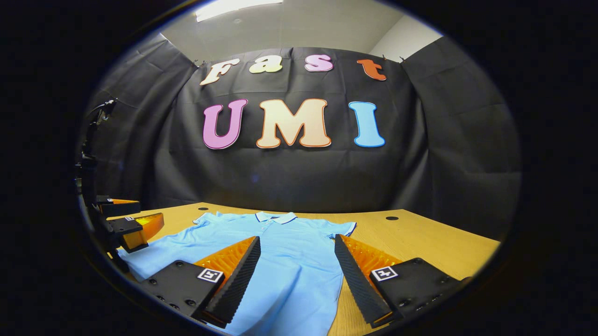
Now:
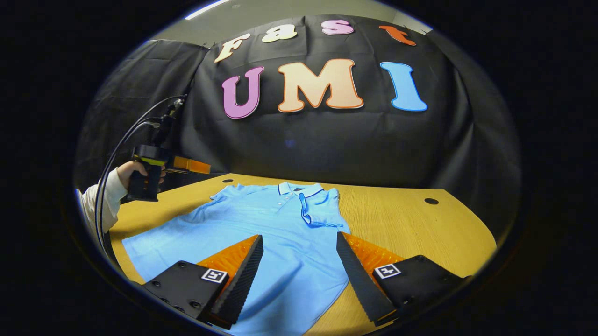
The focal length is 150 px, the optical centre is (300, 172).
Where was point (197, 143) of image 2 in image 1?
[170, 167]
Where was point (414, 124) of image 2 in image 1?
[373, 158]
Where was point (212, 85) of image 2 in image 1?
[194, 109]
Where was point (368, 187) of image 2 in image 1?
[335, 214]
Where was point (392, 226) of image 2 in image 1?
[363, 239]
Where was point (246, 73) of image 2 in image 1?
[230, 104]
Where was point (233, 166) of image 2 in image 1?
[205, 196]
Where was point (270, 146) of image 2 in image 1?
[245, 178]
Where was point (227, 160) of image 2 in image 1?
[199, 189]
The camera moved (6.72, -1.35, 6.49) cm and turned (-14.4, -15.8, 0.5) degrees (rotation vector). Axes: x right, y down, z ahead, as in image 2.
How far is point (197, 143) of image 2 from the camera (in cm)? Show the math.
Same point in image 1: (170, 167)
Lens distortion: too large to triangulate
Depth: about 76.7 cm
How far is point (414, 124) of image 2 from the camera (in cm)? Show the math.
Same point in image 1: (373, 158)
Lens distortion: too large to triangulate
Depth: about 44.7 cm
